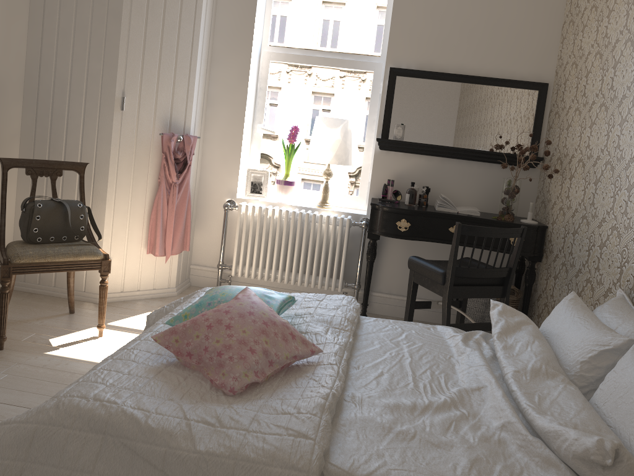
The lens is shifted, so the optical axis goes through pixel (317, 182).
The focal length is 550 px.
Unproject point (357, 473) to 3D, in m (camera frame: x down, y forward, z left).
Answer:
(0.65, 1.22, -0.09)

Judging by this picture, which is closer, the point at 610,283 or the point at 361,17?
the point at 610,283

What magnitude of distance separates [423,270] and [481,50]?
1627mm

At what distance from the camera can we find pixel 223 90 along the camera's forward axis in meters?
3.93

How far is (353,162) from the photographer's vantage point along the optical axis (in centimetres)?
411

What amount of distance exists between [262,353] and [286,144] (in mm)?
2744

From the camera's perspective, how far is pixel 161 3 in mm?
3451

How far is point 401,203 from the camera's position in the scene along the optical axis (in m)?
3.69

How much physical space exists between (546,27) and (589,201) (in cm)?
142

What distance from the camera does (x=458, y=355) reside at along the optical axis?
1.95 metres

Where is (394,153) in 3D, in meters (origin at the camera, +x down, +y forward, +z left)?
(-0.21, 3.81, -0.54)

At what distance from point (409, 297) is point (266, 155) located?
163 centimetres

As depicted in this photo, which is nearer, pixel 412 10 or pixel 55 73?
pixel 55 73

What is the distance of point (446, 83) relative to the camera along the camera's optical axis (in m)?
3.73

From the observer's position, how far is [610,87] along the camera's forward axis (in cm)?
269

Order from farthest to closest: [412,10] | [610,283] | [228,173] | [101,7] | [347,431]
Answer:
1. [228,173]
2. [412,10]
3. [101,7]
4. [610,283]
5. [347,431]

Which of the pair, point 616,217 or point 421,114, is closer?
point 616,217

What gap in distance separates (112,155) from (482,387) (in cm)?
261

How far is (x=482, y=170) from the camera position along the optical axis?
12.3ft

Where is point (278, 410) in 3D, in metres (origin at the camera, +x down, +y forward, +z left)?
(0.56, 1.34, 0.09)

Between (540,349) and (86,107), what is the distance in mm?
2860

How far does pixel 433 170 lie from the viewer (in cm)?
379

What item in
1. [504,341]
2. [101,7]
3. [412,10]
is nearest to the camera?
[504,341]
